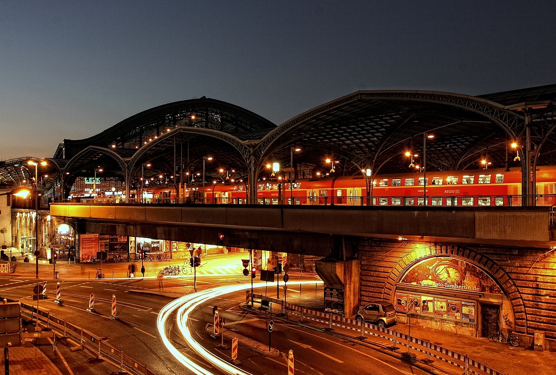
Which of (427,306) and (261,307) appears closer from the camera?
(427,306)

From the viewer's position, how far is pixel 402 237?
83.2 feet

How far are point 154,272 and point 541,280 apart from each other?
133 ft

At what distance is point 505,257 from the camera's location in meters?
22.7

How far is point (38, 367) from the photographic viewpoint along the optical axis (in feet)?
53.9

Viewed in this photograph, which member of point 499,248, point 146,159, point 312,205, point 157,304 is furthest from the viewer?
point 146,159

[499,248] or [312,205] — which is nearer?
[499,248]

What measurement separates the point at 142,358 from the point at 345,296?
1316 cm

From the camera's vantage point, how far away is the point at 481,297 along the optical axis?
23500 mm

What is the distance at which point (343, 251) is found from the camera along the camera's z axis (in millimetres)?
28141

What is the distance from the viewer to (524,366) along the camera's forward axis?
62.9 feet

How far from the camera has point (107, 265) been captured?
54.6m

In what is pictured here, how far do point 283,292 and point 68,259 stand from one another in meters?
36.2

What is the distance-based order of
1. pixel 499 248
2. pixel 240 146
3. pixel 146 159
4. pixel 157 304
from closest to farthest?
pixel 499 248, pixel 157 304, pixel 240 146, pixel 146 159

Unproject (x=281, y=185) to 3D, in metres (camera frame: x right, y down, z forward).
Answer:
(0.41, -0.22, 48.81)

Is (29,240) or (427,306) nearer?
(427,306)

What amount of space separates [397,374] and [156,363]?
10689 millimetres

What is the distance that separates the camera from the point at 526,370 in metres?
18.7

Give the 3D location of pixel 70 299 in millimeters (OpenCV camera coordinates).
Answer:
(-16585, 8971, 34188)

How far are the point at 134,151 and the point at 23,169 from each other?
20.6m

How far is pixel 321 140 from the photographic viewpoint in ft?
187

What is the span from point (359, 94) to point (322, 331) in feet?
65.4

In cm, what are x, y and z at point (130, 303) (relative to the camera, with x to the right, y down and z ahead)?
(-1133, 890, 3278)
